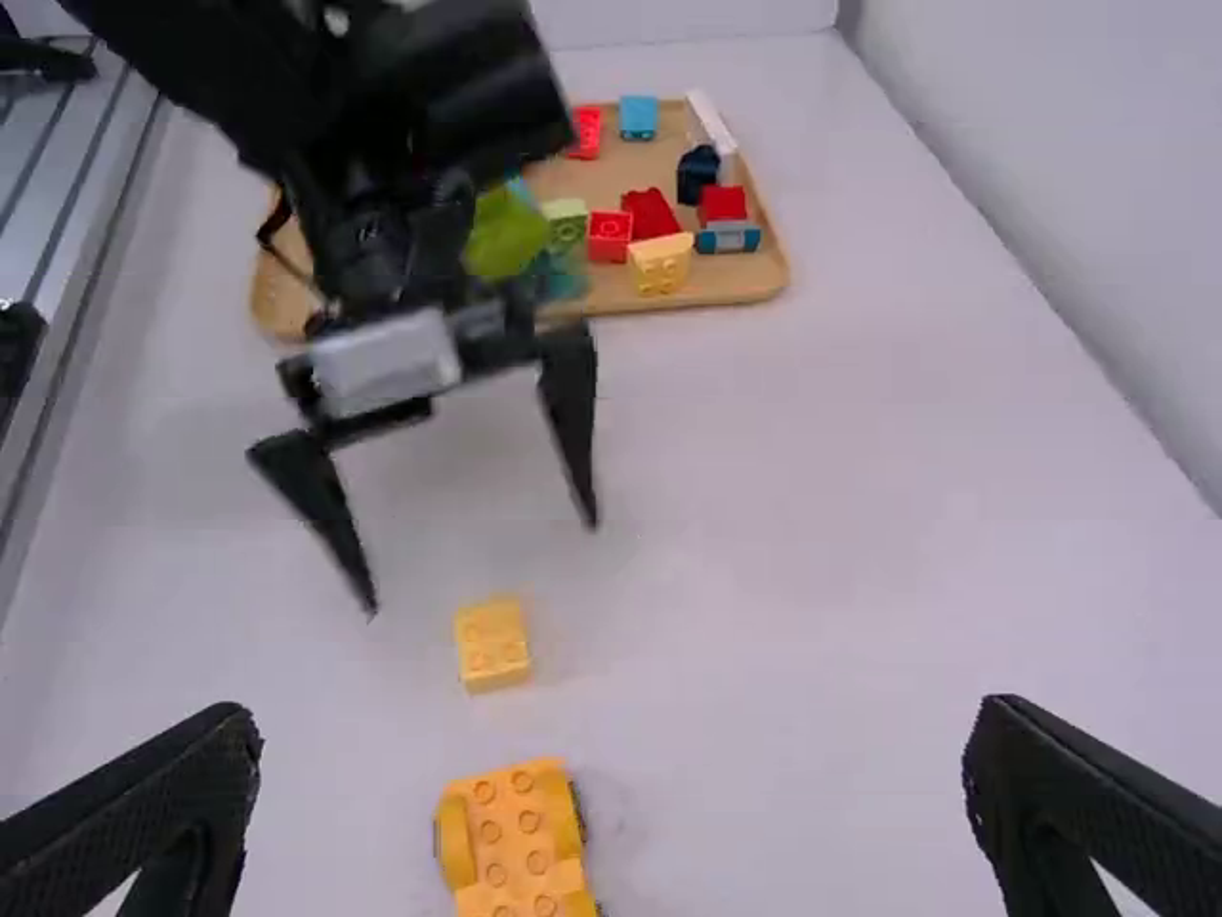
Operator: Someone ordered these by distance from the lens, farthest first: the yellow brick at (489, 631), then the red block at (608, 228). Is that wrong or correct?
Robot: wrong
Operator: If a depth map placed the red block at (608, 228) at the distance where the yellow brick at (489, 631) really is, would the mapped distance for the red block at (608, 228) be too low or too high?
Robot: too low
